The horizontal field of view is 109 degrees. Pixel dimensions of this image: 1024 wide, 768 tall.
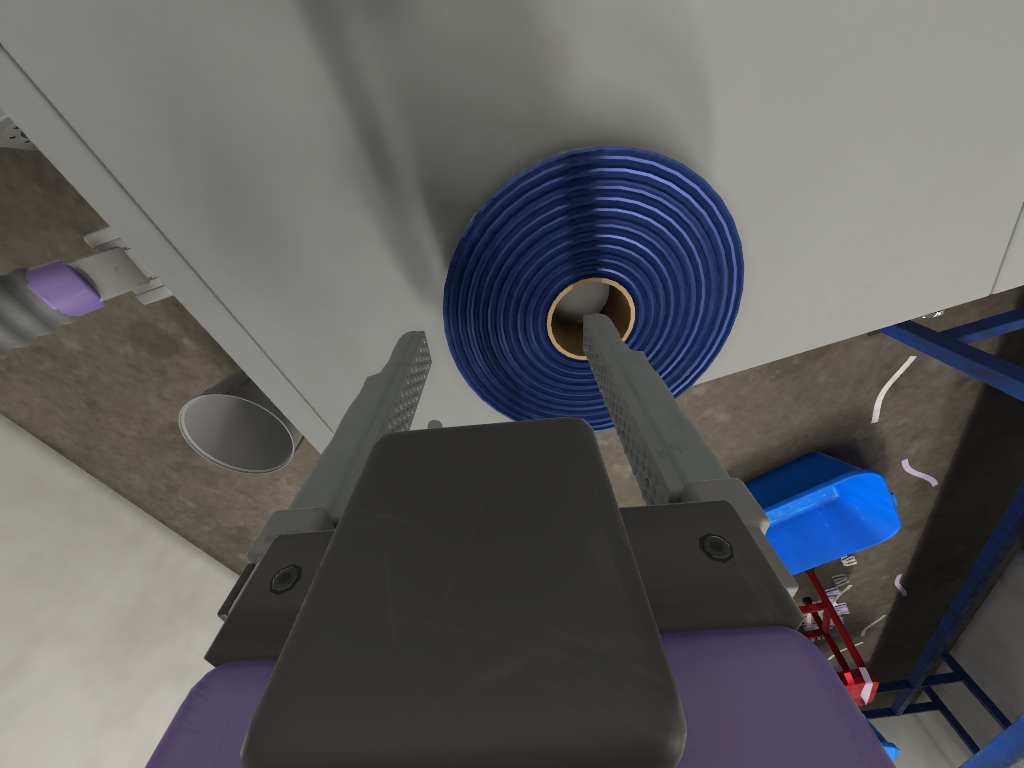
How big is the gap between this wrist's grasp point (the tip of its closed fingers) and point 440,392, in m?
0.094

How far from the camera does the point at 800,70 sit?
0.520 ft

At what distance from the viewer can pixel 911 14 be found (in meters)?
0.150

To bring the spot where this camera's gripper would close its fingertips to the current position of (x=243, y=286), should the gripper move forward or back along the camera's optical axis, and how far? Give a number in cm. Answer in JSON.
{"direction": "forward", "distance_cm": 3.6}

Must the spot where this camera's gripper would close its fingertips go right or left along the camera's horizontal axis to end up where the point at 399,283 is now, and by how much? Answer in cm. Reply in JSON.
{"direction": "left", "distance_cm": 6.0}

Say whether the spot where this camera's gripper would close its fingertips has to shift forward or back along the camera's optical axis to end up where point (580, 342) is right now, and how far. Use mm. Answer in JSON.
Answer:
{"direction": "forward", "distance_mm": 29}

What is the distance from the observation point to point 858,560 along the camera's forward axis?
5.483 ft

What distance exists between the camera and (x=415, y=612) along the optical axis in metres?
0.031

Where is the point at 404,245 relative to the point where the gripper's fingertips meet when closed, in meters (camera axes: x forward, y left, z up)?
(0.026, 0.054, 0.053)

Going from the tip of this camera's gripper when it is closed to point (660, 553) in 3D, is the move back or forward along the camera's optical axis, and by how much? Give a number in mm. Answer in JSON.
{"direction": "back", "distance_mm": 112}

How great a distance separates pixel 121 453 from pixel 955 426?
110.13 inches

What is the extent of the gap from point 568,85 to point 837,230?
16.2cm

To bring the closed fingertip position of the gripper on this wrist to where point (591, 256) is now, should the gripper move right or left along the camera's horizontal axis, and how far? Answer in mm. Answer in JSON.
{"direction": "right", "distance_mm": 37}

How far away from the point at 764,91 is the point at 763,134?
1.7cm

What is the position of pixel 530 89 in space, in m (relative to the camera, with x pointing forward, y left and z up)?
(0.160, -0.008, 0.130)

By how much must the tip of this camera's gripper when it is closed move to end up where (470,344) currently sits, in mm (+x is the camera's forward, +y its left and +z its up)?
(11, 17, -1)

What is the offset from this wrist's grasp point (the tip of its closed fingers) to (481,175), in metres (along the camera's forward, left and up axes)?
(0.010, 0.012, 0.081)

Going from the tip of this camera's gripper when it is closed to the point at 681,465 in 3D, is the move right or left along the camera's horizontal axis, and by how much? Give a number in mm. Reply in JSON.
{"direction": "right", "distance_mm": 41}

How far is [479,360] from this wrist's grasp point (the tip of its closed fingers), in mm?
23

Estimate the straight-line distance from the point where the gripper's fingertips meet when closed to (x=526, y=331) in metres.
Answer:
0.014
